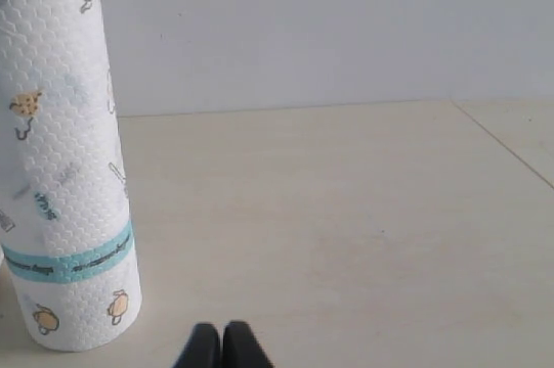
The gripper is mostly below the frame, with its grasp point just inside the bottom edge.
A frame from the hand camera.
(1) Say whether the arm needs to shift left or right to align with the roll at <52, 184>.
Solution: left
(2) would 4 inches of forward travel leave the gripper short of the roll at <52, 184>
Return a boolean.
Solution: True
